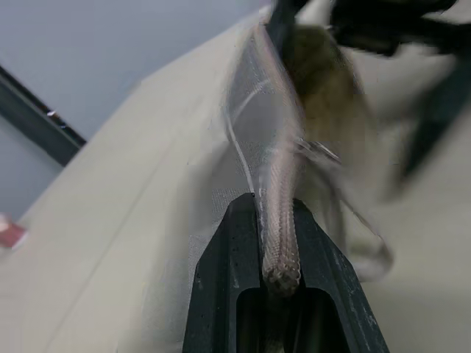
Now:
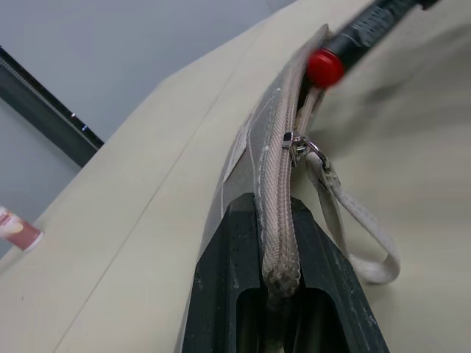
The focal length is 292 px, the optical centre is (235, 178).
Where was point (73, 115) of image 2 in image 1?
[52, 113]
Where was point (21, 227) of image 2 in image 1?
[6, 226]
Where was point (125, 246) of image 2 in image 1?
[114, 243]
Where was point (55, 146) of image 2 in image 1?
[35, 145]
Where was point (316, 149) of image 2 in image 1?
moved
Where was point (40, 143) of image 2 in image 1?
[19, 142]
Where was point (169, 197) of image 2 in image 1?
[157, 193]
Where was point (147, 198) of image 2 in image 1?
[134, 195]
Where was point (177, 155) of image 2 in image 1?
[163, 152]
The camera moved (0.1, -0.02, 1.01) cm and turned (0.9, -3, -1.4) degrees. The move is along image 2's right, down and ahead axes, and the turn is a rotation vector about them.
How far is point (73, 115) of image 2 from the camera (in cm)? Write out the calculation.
In image 1: (52, 113)
Lens distortion: small
Corrected for the turn = (52, 113) rotated by (-0.9, 3, 1.4) degrees = (75, 116)
Disparity in x = 75 − 73 = 2 px, too small to triangulate
Depth by eye ≈ 86.4 cm
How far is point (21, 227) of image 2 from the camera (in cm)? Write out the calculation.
In image 1: (6, 226)
Lens distortion: small
Corrected for the turn = (6, 226) rotated by (-0.9, 3, 1.4) degrees = (28, 224)
Disparity in x = 28 − 21 = 7 px, too small to triangulate
Depth by eye ≈ 44.7 cm
